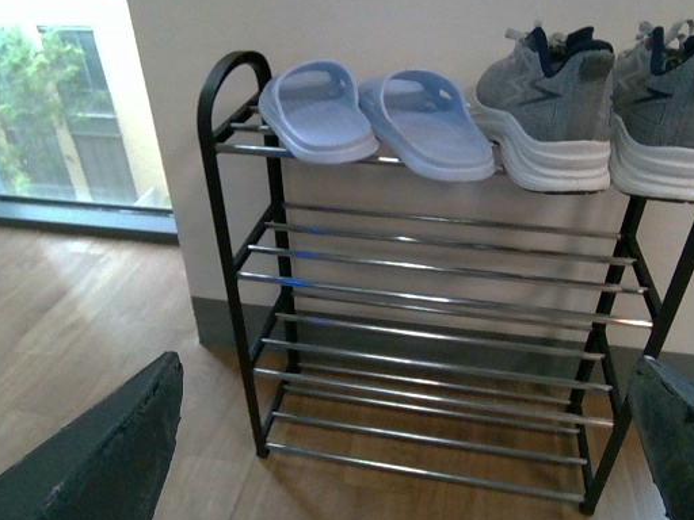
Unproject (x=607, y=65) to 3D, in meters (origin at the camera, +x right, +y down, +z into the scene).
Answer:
(0.201, -0.150, 0.404)

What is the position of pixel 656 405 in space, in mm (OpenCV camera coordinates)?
(52, 25, 90)

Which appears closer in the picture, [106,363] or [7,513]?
[7,513]

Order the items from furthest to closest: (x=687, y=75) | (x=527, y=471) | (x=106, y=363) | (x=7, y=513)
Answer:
(x=106, y=363)
(x=527, y=471)
(x=687, y=75)
(x=7, y=513)

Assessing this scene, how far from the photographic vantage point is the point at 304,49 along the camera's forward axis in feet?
2.04

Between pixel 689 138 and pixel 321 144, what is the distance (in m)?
0.30

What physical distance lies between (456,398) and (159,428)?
2.829ft

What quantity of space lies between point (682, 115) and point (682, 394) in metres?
0.40

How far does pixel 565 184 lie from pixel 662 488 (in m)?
0.40

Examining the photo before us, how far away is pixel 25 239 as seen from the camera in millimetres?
1468

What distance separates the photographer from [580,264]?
2.468ft

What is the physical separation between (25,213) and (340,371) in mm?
1137

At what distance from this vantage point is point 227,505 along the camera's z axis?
79.2cm

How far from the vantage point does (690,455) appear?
0.08m

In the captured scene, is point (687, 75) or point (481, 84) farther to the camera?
point (481, 84)

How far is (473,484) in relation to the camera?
79.1 cm

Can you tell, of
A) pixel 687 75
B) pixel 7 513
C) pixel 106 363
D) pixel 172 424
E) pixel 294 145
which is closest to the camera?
pixel 7 513

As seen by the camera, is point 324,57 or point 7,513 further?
point 324,57

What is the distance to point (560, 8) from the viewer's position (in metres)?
0.54

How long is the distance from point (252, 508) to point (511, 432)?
0.42 meters

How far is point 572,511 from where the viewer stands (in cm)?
76.4

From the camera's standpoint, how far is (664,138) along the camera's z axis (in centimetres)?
41.2

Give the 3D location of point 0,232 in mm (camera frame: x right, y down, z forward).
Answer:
(-950, -77, 1496)
